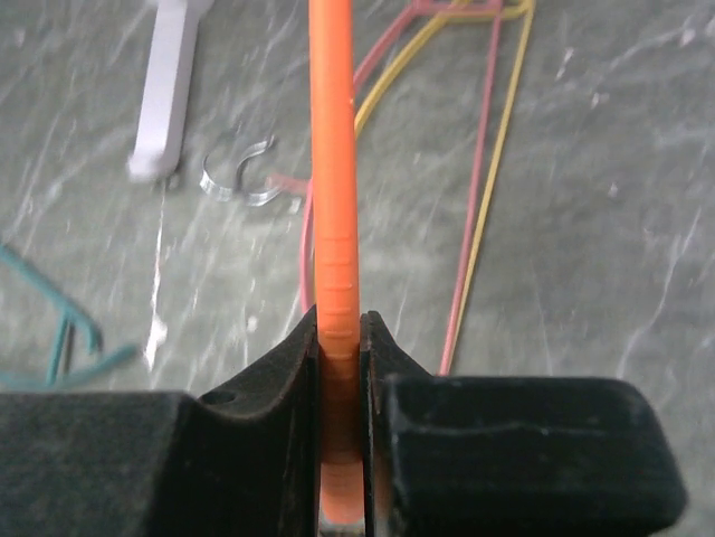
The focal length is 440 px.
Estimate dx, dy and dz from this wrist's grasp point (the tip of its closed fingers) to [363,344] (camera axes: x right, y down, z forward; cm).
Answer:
(0.3, 0.3, -4.0)

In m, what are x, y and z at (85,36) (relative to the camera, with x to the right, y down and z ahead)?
(-0.272, -0.222, 0.422)

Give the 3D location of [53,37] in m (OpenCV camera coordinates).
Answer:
(-0.310, -0.225, 0.430)

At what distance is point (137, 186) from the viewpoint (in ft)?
1.220

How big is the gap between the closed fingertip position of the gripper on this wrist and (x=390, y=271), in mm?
164

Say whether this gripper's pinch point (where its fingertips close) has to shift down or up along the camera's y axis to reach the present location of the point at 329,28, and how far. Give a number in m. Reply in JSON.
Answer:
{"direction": "up", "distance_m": 0.073}

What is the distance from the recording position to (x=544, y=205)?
29.9 centimetres

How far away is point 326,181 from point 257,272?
23.9cm

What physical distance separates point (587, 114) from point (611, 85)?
2.8cm

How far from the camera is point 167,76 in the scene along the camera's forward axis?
0.364 meters

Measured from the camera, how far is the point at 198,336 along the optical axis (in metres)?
0.331

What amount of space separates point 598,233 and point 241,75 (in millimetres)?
308

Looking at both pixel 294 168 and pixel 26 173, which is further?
pixel 26 173

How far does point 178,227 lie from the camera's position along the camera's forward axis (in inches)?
13.97

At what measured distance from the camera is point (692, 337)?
0.264 m

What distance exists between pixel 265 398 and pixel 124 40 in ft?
1.510

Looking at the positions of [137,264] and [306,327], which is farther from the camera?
[137,264]

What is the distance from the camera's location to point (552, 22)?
326mm

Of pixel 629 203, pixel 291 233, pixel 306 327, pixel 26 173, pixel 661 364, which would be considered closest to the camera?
pixel 306 327

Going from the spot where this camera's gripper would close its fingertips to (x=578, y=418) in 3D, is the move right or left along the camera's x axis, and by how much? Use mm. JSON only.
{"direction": "right", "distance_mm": 19}

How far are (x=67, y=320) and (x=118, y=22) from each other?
28.4 cm

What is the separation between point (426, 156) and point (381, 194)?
43 mm

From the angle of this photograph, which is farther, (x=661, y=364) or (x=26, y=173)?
(x=26, y=173)

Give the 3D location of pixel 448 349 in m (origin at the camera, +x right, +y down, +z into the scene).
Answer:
(0.054, 0.055, 0.287)

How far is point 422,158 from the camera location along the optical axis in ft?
1.063

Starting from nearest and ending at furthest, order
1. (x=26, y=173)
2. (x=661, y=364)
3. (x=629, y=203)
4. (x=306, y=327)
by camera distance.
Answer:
1. (x=306, y=327)
2. (x=661, y=364)
3. (x=629, y=203)
4. (x=26, y=173)

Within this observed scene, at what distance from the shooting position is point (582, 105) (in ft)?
1.011
